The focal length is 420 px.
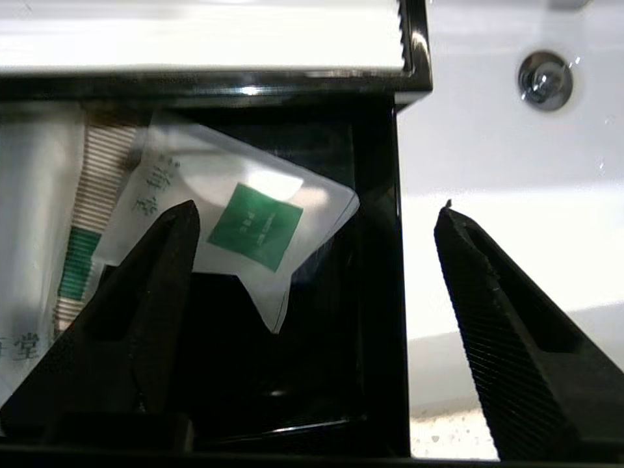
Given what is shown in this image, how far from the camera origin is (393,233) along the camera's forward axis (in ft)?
0.534

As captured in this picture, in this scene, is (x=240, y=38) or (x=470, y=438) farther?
(x=470, y=438)

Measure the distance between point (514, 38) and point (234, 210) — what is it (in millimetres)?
404

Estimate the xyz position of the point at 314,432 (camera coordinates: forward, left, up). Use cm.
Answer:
(19.4, -0.1, -9.1)

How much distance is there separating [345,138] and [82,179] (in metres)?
0.112

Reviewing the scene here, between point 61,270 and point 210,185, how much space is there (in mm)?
68

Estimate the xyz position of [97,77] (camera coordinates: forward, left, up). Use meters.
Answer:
(0.127, 0.067, 0.049)

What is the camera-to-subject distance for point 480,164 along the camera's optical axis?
1.386 feet

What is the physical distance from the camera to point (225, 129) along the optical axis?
181 millimetres

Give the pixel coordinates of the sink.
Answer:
[549,162]

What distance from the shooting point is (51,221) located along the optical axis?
152 mm

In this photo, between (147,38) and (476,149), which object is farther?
(476,149)

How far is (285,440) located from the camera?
18.9 centimetres

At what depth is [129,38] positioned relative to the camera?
131mm

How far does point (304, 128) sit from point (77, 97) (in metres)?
0.093

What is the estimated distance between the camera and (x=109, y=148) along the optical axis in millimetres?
165

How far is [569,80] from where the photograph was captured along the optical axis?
45.6 centimetres

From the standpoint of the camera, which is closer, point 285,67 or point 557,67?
point 285,67
